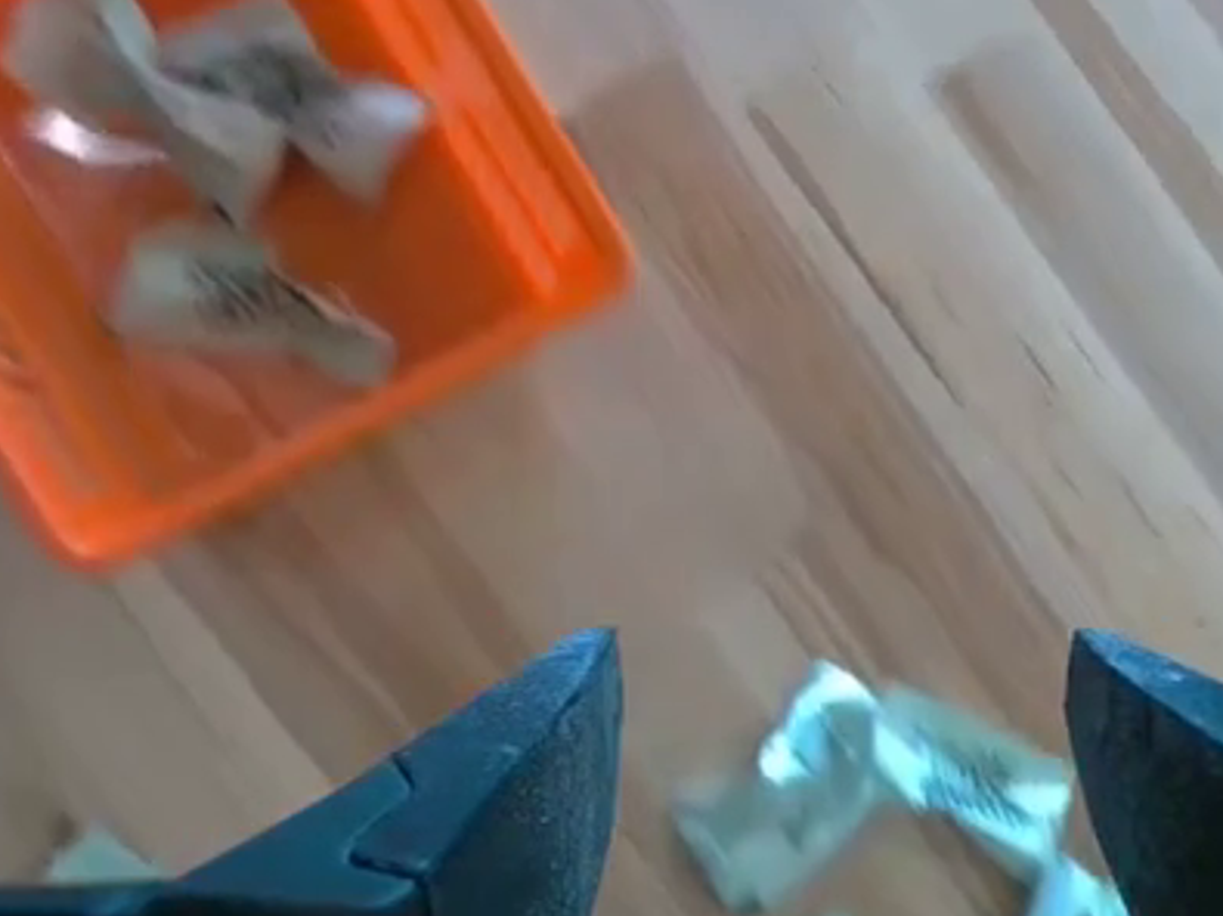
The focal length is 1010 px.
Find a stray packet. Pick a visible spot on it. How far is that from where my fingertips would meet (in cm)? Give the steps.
Where the fingertips would meet: at (860, 671), depth ~ 10.9 cm
Stray packet: at (205, 295), depth ~ 22.1 cm
Forward = object depth - fingertip depth = 22.1 - 10.9 = 11.2 cm
Right of the fingertips ~ -13.3 cm
Down from the fingertips ~ -6.3 cm
Total distance = sqrt(forward**2 + right**2 + down**2) = sqrt(11.2**2 + (-13.3)**2 + (-6.3)**2) = 18.5 cm
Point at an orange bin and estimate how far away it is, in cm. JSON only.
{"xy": [137, 434], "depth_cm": 21.8}
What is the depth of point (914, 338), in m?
0.264
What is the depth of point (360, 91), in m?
0.230
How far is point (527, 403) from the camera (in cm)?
24.2
